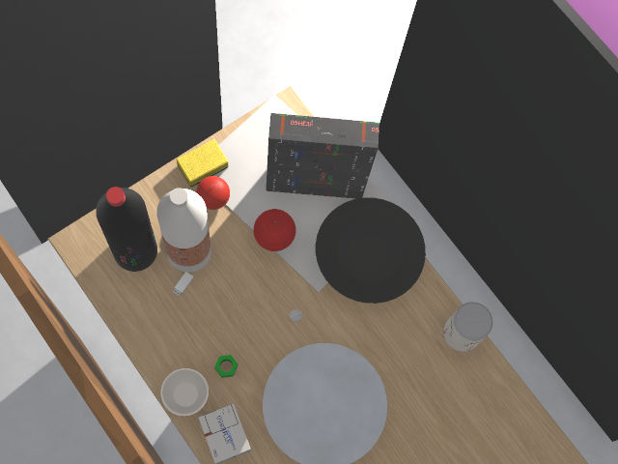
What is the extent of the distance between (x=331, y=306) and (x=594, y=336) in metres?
0.80

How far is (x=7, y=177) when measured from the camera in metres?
2.28

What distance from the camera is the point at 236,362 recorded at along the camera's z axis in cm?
184.8

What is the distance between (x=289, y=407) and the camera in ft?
6.05

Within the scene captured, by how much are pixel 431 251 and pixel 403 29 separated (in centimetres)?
72.9

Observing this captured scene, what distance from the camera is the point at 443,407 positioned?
6.118 ft

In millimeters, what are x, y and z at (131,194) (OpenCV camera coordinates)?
(-310, -65, 1689)

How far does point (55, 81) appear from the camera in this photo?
6.762 feet

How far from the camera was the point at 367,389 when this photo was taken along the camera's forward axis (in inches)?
73.08

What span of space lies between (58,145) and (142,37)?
363 mm

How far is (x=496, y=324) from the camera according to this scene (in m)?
2.73

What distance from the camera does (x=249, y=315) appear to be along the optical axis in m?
1.90

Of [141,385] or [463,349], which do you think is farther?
[141,385]

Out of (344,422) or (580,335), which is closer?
(344,422)

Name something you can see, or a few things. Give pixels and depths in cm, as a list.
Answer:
- plug (182, 283): 190.4 cm
- can (467, 327): 180.5 cm

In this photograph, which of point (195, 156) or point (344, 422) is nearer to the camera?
point (344, 422)

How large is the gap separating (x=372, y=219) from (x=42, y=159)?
0.85 metres

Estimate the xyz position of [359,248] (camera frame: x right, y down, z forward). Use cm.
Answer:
(10.2, 3.4, 195.0)
